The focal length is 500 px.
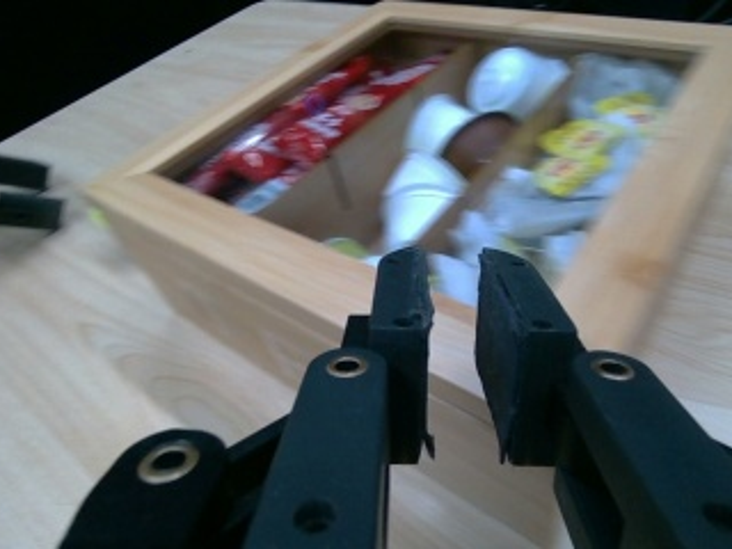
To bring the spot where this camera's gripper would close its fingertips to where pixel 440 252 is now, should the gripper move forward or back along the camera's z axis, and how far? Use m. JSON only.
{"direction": "forward", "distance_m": 0.071}

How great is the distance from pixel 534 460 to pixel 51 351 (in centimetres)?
30.2

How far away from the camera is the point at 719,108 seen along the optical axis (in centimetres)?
17.6

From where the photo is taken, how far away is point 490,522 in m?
0.18

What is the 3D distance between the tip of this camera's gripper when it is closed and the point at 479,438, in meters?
0.04

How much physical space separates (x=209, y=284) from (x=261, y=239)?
0.04m

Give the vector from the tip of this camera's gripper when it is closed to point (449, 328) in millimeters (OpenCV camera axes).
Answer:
(4, 8, 24)

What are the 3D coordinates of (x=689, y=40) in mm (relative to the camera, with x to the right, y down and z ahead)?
(153, -111, 220)

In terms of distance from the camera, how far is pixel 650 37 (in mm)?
232

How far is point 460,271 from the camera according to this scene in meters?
0.17

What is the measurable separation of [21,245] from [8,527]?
226mm

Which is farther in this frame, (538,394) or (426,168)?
(426,168)

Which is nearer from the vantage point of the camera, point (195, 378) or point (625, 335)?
point (625, 335)

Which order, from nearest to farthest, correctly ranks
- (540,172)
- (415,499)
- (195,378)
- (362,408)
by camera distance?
(362,408), (415,499), (540,172), (195,378)

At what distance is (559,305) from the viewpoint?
79mm

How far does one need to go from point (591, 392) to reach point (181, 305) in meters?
0.24

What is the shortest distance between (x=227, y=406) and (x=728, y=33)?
0.29 meters

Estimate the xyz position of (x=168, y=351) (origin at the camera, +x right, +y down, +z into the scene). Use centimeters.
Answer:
(-10.5, 4.1, 27.7)

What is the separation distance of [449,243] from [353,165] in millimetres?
84

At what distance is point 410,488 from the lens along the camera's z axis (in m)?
0.20

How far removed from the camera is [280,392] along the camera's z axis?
0.791 ft

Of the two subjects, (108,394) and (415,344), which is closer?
(415,344)

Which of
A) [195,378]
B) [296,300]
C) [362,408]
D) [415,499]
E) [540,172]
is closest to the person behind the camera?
[362,408]

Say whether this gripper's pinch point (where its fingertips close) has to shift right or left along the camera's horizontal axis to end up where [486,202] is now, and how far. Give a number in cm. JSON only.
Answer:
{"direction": "right", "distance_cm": 3.0}

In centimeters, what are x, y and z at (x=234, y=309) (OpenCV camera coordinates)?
(-5.3, 1.4, 20.7)

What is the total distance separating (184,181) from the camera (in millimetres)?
244

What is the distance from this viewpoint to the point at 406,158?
270 mm
